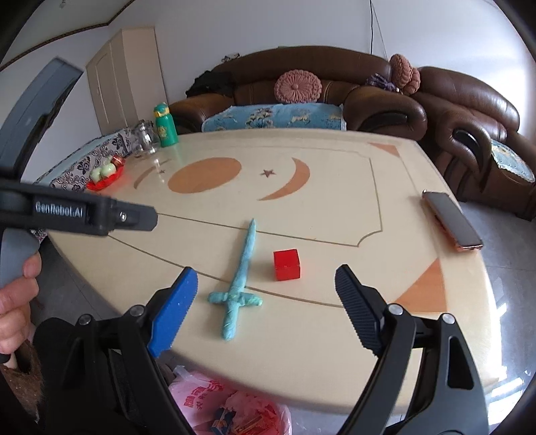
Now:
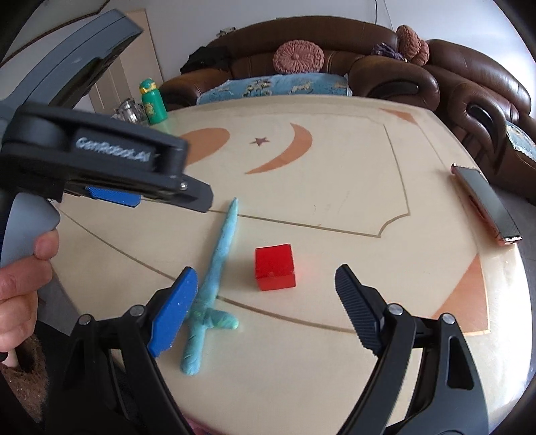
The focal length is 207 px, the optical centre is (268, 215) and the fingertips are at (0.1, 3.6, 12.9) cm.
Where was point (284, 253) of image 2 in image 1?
[293, 254]
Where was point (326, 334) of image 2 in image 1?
[321, 308]
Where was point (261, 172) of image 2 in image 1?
[271, 199]
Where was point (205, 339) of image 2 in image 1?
[238, 313]
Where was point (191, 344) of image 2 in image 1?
[229, 316]
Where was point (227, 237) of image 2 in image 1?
[250, 245]
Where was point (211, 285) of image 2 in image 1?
[241, 277]
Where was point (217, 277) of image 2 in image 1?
[245, 272]
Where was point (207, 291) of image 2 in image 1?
[239, 281]
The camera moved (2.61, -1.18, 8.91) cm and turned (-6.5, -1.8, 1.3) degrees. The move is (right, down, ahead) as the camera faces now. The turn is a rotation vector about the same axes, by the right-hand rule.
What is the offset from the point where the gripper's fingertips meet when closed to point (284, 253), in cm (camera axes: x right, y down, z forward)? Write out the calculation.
Same point in image 1: (293, 254)
Lens distortion: small
Without the rotation = (293, 254) rotated by (6.5, 1.8, -1.3) degrees = (300, 230)
Parallax in y = 230 - 253 = -23 px
Pixels from centre = 230 - 215 = 15 px
Depth = (focal length * move down - pixels from centre * move ahead) / parallax = (207 * (-1.18) - 15 * 8.91) / (-23) = (-244.26 - 133.65) / (-23) = -377.91 / (-23) = 16.4 cm
Right of the camera = (x - centre x) * depth / focal length = (284 - 268) * 16.4 / 207 = 1.3 cm
Down from the camera = (y - centre y) * depth / focal length = (253 - 215) * 16.4 / 207 = 3.0 cm
From the fingertips = (right, down, depth) - fingertips = (1.3, 3.0, 16.4) - (0.1, 3.6, 12.9) = (1.2, -0.6, 3.5) cm
If I closed now, would that point be between the fingertips? no
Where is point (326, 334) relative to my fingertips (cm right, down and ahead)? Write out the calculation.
Same point in image 1: (321, 308)
Lens distortion: too large to triangulate
Estimated depth ≈ 13.7 cm
Right of the camera ≈ 4.5 cm
Down from the camera ≈ 9.3 cm
From the fingertips = (right, down, depth) - fingertips = (4.5, 9.3, 13.7) - (0.1, 3.6, 12.9) = (4.4, 5.7, 0.8) cm
If I closed now, would that point be between the fingertips? no
